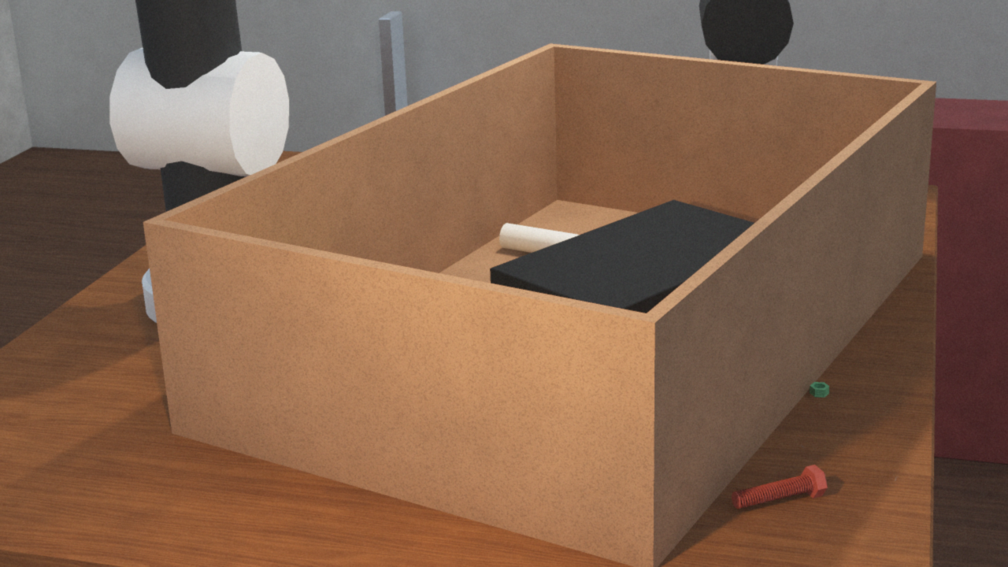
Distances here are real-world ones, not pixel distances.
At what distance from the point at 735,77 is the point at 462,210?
11.56 inches

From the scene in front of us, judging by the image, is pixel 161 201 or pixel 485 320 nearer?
pixel 485 320

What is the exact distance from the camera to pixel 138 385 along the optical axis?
1.172 m

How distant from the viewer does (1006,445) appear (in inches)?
108.72

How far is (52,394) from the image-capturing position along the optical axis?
1.163 meters

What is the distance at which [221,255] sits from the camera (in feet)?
3.280

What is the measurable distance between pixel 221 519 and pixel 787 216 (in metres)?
0.442

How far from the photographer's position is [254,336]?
3.316 ft

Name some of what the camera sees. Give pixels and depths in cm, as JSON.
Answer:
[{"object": "bolt", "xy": [783, 488], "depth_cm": 96.5}]

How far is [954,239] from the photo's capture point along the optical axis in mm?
2639

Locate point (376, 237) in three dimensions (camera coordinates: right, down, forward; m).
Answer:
(-0.112, -0.040, 1.269)

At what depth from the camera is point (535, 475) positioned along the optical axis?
0.923 metres

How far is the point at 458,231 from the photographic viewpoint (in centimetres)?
138.7

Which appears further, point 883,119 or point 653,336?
point 883,119

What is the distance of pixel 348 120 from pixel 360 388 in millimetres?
3747

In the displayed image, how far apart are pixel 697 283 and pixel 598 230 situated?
428mm

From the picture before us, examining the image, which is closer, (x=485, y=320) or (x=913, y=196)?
(x=485, y=320)

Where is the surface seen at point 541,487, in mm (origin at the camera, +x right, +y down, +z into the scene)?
(24, 130, 924)
